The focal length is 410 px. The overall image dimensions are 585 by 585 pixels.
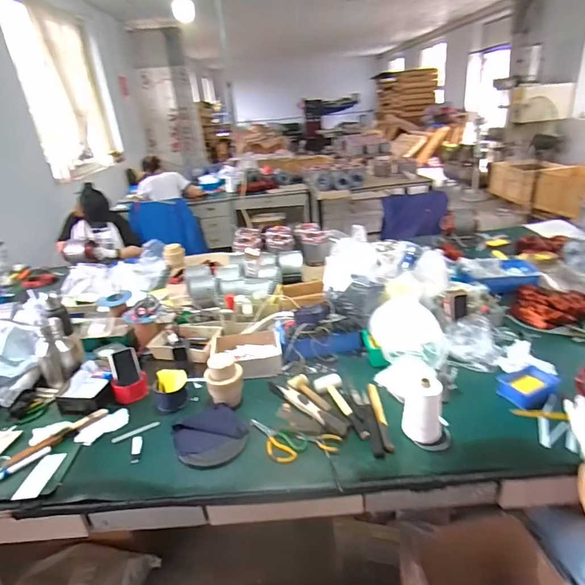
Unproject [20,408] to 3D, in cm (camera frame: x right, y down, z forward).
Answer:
(-88.6, 37.9, 133.0)

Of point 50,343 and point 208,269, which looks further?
point 208,269

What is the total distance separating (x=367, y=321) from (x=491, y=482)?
631 millimetres

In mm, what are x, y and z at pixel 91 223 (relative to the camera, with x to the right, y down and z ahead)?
(-1246, -428, 2531)

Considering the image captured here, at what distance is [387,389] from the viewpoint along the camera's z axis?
50.06 inches

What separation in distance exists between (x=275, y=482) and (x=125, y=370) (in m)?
0.67

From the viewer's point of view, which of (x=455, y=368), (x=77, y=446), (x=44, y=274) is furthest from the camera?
(x=44, y=274)

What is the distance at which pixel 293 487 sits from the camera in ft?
3.30

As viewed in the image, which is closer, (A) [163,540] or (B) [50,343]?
(B) [50,343]

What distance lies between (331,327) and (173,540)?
3.460ft

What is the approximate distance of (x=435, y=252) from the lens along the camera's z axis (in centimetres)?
164.4

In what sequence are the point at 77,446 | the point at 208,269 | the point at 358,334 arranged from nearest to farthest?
1. the point at 77,446
2. the point at 358,334
3. the point at 208,269

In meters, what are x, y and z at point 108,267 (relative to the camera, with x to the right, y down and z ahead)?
(-1.017, -0.137, 2.257)

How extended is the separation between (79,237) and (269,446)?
2.04 meters

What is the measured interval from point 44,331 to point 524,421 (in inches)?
60.00

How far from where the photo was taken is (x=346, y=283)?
1567mm

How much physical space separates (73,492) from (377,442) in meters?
0.78

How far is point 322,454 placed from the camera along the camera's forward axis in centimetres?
107.6

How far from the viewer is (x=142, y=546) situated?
5.026 feet

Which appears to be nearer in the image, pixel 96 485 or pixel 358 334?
pixel 96 485

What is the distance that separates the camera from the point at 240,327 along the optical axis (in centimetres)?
168.3

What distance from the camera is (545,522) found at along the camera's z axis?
1154 mm

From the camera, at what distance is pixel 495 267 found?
1.99 metres
